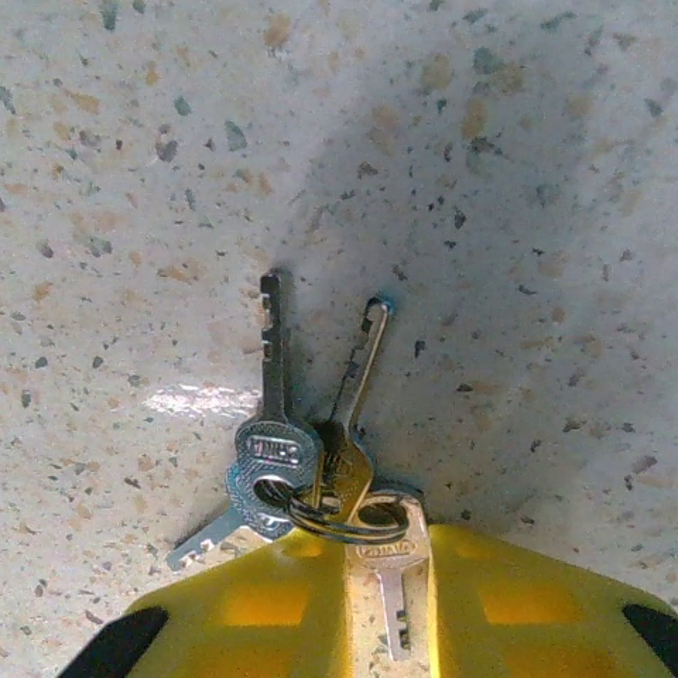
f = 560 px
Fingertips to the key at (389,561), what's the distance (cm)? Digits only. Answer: 0.2
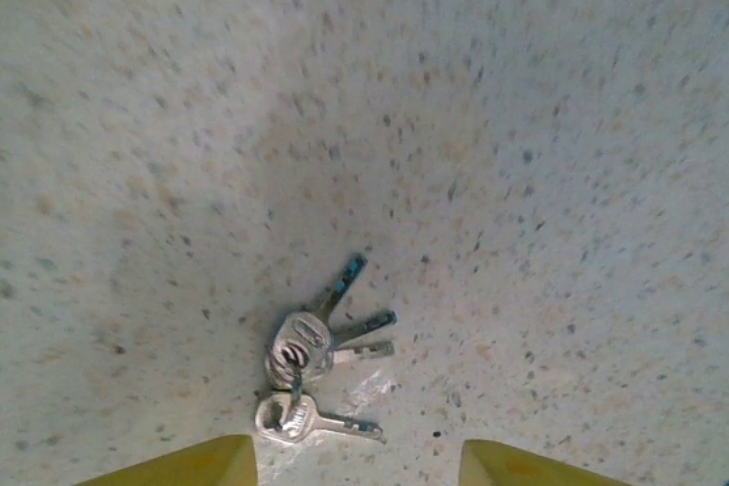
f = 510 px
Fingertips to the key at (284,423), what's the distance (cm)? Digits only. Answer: 4.8
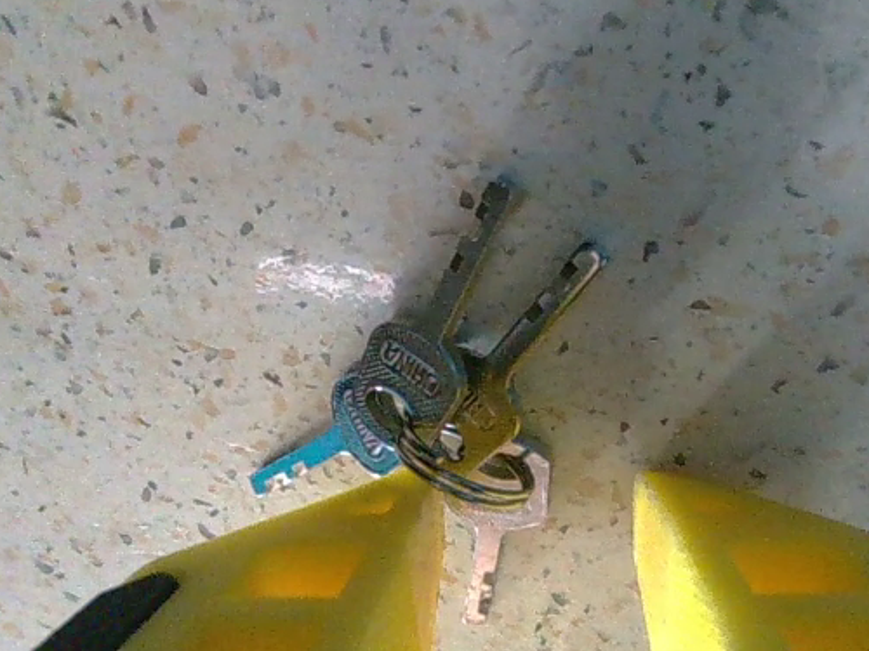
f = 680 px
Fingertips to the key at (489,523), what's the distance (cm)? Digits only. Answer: 1.0
